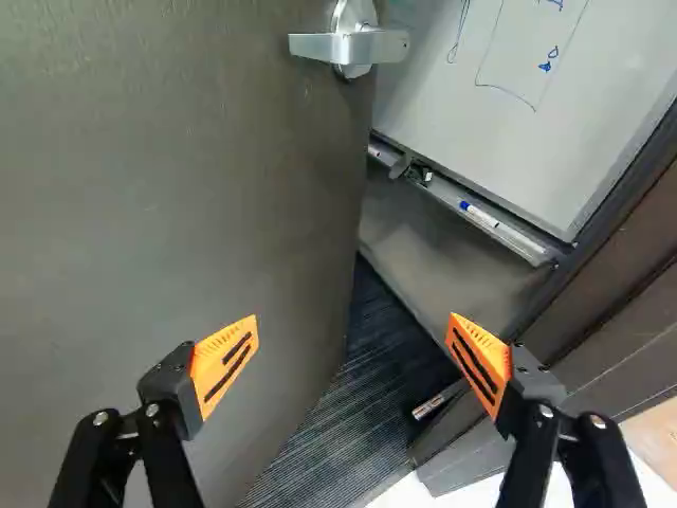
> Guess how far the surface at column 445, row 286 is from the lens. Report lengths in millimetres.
1060 mm
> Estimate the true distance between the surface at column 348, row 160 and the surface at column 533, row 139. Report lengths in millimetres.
443 mm
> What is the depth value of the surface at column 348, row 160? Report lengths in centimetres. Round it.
41 cm
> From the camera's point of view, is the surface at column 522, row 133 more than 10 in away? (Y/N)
Y
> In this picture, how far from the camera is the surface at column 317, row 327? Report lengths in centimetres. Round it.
62 cm
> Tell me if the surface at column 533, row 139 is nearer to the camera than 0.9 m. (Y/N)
Y
